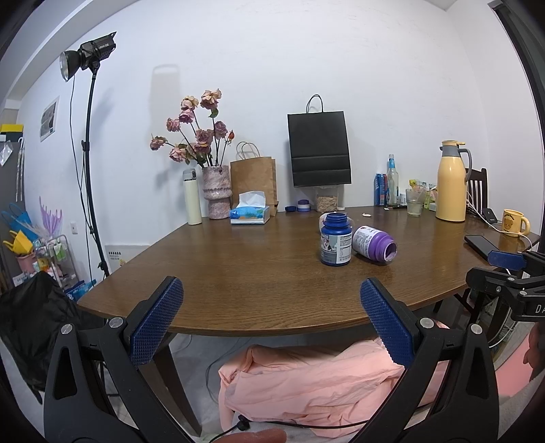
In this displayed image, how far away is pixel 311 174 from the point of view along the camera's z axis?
2.830 ft

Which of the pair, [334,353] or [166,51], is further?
[166,51]

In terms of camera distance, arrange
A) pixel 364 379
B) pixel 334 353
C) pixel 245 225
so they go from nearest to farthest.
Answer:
pixel 364 379, pixel 334 353, pixel 245 225

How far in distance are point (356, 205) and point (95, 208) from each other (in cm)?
161.2

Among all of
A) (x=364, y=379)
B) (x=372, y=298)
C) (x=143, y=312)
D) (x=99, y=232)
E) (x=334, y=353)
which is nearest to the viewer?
(x=143, y=312)

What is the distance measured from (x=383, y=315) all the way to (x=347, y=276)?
11.64 inches

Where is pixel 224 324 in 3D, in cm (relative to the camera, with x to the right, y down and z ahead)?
(-6.2, 14.5, 25.2)

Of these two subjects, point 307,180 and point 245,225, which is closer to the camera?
point 245,225

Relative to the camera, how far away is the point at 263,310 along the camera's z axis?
0.923ft

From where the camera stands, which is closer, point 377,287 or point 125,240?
point 377,287

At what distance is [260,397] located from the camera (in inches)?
8.30

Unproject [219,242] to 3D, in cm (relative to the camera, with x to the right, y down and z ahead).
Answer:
(-15.2, 7.5, 60.5)

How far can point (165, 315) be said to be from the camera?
81mm

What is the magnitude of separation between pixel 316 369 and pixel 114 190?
133.7 centimetres

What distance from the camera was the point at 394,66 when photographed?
2.656 feet

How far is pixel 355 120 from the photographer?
0.906 meters

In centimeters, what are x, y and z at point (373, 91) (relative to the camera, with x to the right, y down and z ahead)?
(54.3, -65.9, 86.2)

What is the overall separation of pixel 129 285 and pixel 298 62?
3.721 ft

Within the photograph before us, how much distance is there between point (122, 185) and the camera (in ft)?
3.303

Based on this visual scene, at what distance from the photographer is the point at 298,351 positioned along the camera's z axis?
0.349 metres

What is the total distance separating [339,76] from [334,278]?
99.6 centimetres

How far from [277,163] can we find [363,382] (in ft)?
3.005

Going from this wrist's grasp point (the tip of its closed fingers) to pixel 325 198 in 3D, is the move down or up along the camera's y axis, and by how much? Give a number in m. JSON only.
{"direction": "up", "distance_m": 0.116}

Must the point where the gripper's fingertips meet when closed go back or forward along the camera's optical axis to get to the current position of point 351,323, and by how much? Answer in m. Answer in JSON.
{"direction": "forward", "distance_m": 0.108}

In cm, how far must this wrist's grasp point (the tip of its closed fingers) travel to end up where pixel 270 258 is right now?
34.1

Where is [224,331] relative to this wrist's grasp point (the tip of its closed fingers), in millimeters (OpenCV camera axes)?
(-60, 114, 110)

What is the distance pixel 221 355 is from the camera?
74.2cm
